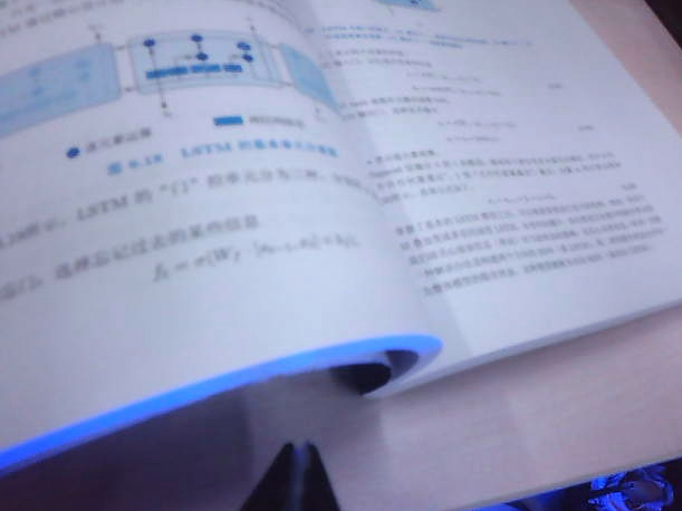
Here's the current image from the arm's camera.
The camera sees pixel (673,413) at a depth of 6.6 inches.
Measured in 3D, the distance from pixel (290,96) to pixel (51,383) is 3.2 inches.
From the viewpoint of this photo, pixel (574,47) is 10.4 inches away.
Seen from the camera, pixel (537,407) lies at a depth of 6.2 inches.
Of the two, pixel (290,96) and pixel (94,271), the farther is pixel (290,96).
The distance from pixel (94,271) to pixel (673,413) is 7.1 inches.
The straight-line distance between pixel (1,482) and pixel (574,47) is 11.6 inches.
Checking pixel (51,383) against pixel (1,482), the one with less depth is pixel (51,383).
